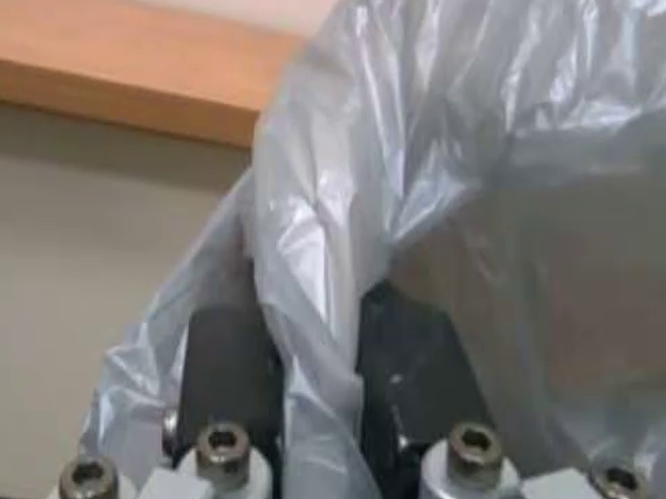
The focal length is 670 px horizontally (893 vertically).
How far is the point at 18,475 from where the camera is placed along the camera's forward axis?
0.931 feet

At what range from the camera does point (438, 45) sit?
0.422 feet

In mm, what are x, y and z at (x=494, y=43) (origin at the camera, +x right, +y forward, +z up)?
(29, 130, 29)

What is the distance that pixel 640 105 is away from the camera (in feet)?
0.429

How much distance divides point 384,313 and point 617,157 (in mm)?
51

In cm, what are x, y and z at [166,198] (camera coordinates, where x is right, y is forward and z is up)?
(-6.8, 26.6, 1.5)

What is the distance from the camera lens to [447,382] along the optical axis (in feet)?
0.365

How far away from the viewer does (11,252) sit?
260mm

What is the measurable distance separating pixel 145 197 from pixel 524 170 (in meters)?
0.171

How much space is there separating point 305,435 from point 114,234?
184 millimetres

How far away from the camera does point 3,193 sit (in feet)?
0.834

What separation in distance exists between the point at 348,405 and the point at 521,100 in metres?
0.055

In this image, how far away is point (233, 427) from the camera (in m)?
0.094

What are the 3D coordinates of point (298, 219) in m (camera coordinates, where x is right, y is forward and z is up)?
(-0.006, 0.118, 0.004)

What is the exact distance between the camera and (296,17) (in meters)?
0.591

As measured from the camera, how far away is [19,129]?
0.812ft

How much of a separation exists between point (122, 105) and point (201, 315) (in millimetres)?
139

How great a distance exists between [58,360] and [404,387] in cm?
21.1
